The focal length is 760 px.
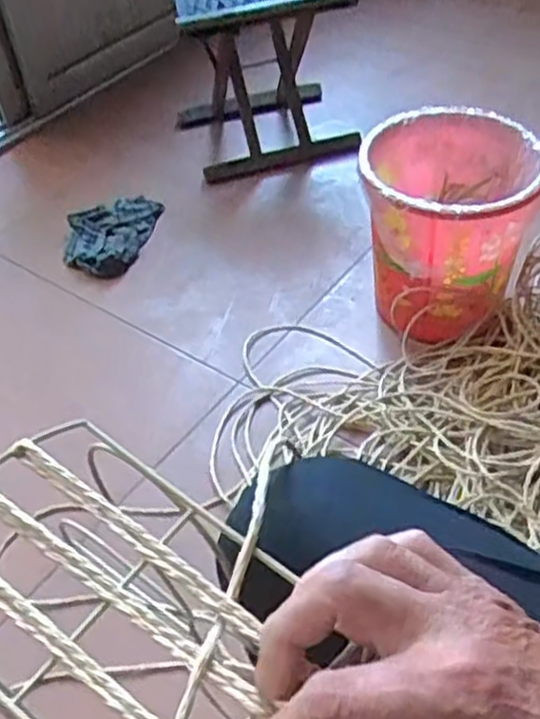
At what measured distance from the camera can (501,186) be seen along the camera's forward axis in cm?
106.1

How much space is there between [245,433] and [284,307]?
240 mm

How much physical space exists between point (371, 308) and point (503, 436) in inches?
13.07

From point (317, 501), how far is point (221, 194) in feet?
3.397

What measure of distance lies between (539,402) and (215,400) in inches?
16.81

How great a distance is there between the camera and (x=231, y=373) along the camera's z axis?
1091 mm

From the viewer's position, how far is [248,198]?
1.353 meters

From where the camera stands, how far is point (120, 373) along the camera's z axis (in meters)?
1.073

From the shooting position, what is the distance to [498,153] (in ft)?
3.445

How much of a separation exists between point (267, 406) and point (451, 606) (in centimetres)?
76.0

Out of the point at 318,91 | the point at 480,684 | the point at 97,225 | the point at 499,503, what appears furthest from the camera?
the point at 318,91

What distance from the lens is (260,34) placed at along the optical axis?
124.5 cm

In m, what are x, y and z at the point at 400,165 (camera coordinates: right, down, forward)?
(0.192, -0.285, 1.104)

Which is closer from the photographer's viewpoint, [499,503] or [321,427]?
[499,503]

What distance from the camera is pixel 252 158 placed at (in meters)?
1.370

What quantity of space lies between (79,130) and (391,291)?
2.591 ft

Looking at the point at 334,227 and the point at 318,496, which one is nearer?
the point at 318,496

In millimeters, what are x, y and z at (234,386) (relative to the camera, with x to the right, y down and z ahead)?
(-50, 37, 1073)

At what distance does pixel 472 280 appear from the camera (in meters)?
1.024

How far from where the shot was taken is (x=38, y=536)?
0.352 m

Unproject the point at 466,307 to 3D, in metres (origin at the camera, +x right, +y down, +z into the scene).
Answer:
(0.273, -0.073, 1.049)

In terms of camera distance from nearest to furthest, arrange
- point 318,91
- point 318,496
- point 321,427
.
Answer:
point 318,496
point 321,427
point 318,91

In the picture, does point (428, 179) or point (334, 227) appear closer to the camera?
point (428, 179)
